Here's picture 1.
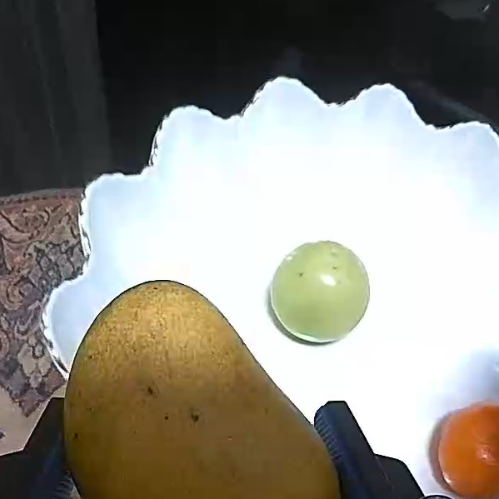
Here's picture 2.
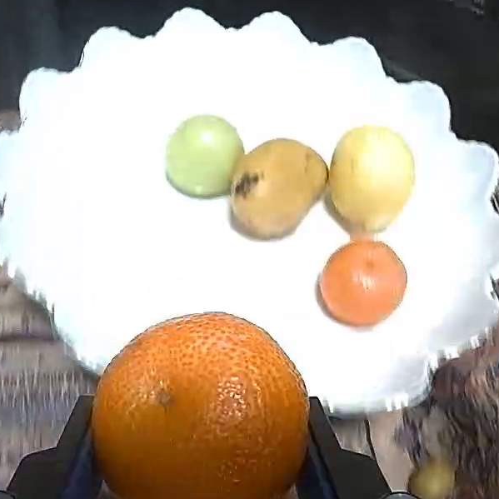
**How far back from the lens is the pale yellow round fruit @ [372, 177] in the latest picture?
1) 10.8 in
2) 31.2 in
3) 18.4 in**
1)

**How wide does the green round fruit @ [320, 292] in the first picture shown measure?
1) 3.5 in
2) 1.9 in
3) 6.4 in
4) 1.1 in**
2)

